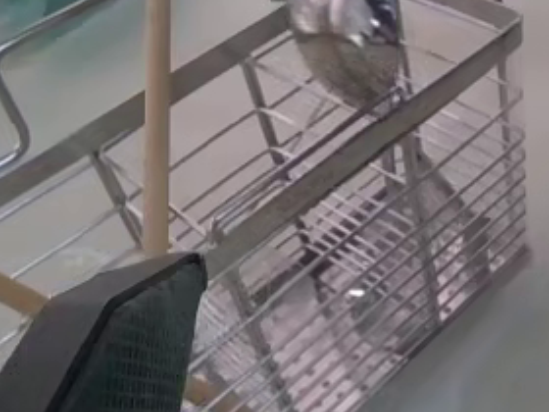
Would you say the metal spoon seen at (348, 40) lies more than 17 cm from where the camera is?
yes
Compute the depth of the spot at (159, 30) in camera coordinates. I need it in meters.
0.223 m
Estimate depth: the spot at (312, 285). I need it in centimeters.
34.9 cm
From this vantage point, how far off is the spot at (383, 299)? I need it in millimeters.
329 mm
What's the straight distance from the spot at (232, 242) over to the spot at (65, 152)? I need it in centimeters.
7.8 cm
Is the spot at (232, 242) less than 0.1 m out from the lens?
no
